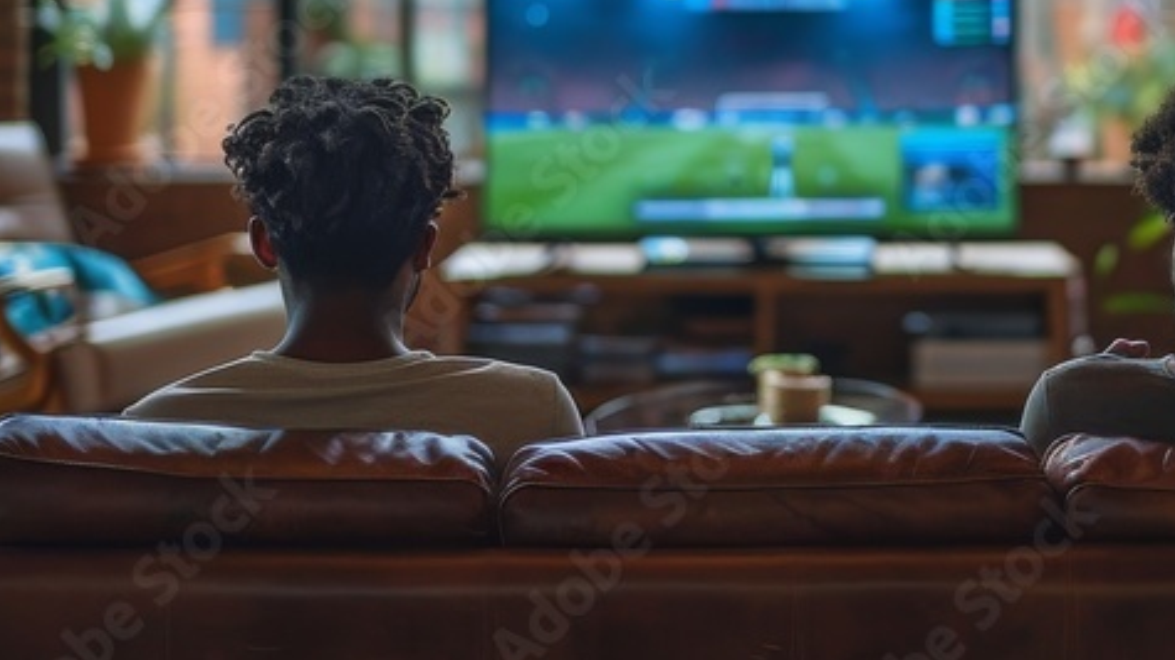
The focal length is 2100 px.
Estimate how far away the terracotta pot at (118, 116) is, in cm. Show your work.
Edges: (118, 61), (117, 165)
Real size ≈ 29.4 cm
Size in the image = √((118 - 117)² + (165 - 61)²) = 104 px
Depth = focal length × real size / size in the image = 2100 × 29.4 / 104 = 593.7 cm
